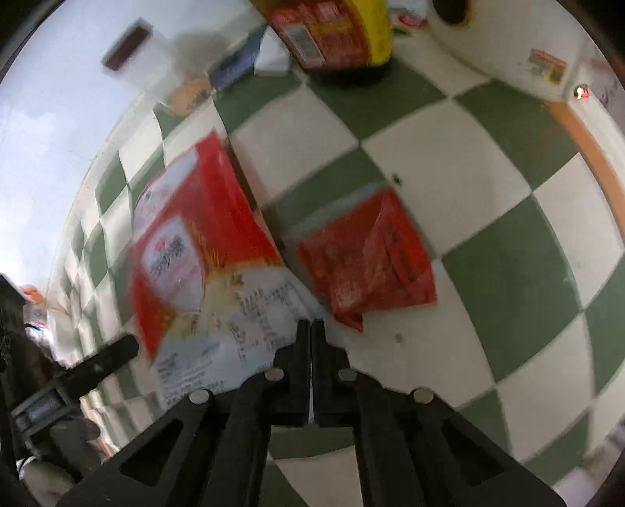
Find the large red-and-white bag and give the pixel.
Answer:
[203, 257]

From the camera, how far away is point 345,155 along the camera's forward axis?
14.5 centimetres

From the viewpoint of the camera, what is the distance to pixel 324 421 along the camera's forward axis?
0.057 metres

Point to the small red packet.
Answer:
(369, 256)

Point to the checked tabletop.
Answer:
(508, 218)
